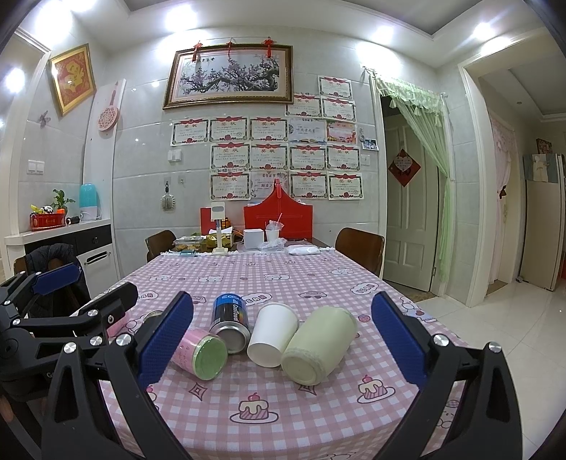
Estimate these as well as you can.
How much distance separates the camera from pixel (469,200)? I'd estimate 154.2 centimetres.
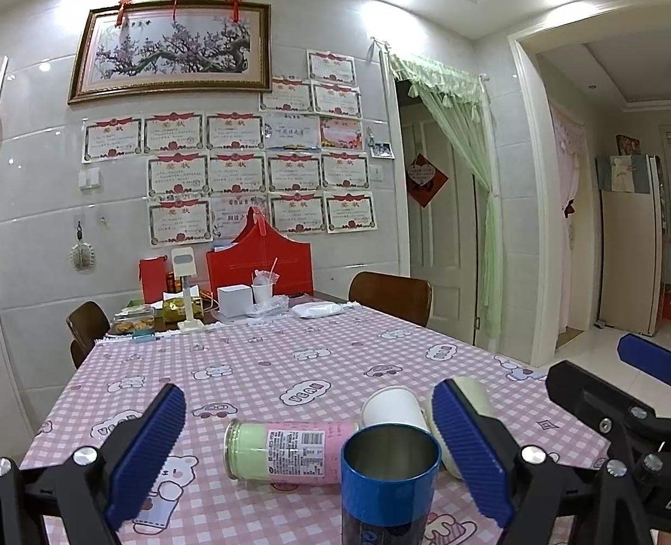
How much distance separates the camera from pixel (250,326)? I'd estimate 89.4 centimetres.
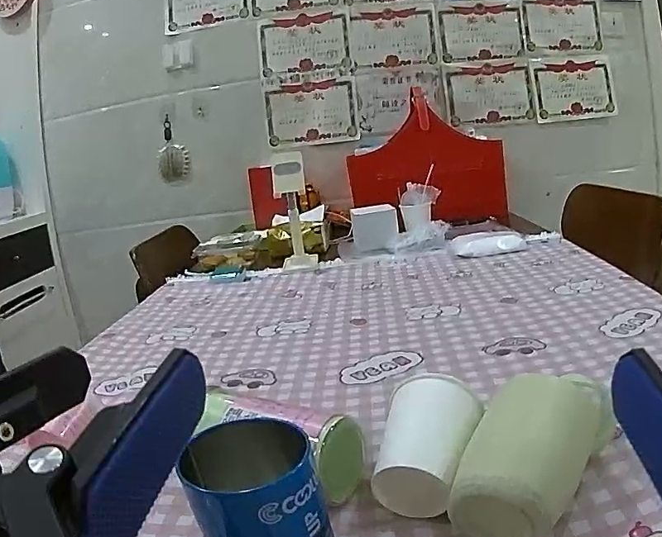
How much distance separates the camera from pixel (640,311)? I'd estimate 54.7 centimetres.
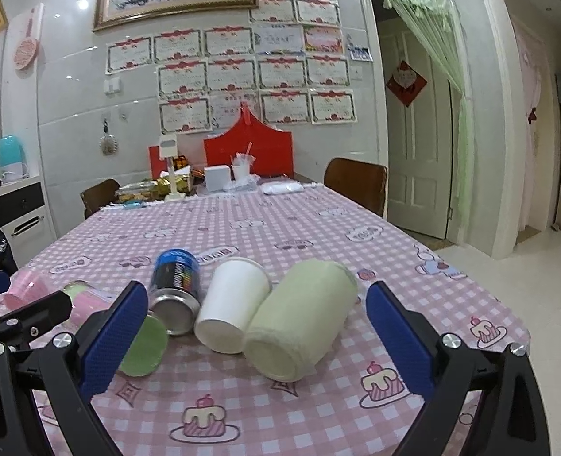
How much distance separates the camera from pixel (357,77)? I'd estimate 138.5 centimetres.
